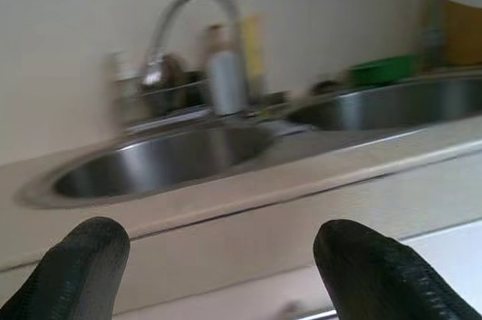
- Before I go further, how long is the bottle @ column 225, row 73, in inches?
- Approximately 7.3 inches.
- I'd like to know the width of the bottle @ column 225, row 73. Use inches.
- Approximately 3.0 inches.
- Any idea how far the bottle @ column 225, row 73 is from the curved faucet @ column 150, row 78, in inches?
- Approximately 9.6 inches.
